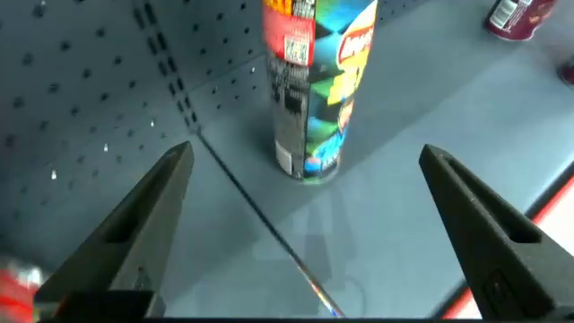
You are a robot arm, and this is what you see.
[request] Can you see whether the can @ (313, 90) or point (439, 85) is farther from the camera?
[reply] point (439, 85)
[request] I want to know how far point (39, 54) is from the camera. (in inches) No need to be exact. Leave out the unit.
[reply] 8
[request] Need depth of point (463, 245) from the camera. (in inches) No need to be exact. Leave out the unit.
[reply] 4
